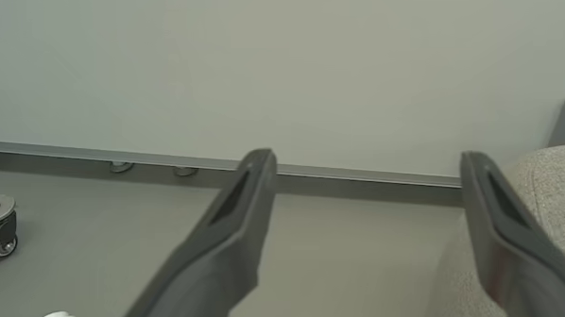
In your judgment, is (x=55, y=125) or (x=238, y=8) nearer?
(x=238, y=8)

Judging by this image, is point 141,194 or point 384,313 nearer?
point 384,313

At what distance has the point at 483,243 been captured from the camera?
0.084m

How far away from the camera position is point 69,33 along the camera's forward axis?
1.977 feet

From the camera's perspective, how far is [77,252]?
2.241ft

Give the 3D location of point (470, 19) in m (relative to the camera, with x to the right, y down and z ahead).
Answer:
(0.213, -0.158, 0.494)

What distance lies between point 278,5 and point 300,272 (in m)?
0.345

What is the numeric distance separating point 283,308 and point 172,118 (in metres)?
0.293

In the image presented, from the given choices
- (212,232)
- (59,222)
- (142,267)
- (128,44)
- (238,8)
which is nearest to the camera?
(212,232)

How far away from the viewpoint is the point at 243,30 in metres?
0.557

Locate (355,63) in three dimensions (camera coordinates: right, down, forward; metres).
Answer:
(0.090, -0.116, 0.558)

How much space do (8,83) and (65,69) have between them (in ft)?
0.305

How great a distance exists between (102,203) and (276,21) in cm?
40.7

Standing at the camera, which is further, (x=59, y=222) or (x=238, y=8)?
(x=59, y=222)

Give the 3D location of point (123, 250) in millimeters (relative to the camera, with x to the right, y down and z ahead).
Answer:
(-214, 125, 680)

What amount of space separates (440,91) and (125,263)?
18.65 inches

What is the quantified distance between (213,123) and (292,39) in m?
0.176

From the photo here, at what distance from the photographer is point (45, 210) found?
2.449 feet

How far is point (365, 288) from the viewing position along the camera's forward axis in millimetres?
605

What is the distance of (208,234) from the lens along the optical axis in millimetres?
88

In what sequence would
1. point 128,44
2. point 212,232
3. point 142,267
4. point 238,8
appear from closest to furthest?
1. point 212,232
2. point 238,8
3. point 128,44
4. point 142,267

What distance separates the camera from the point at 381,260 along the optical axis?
63.5 cm

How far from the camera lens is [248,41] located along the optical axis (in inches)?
22.21
